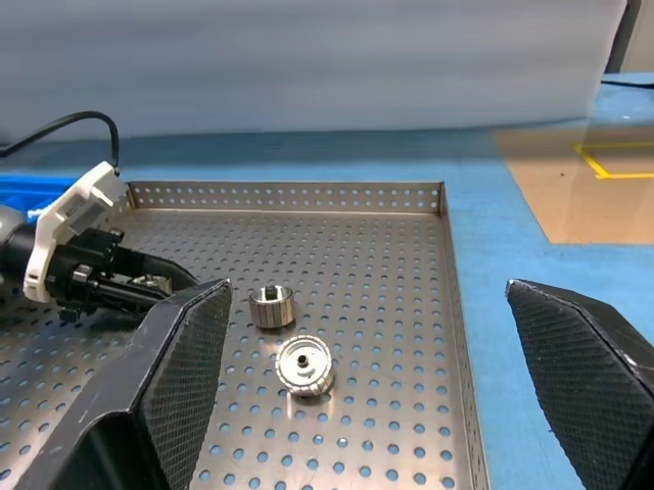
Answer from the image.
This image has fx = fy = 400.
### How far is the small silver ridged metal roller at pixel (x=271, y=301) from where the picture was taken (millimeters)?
300 millimeters.

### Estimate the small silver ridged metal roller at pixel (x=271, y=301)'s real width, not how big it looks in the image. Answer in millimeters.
34 millimeters.

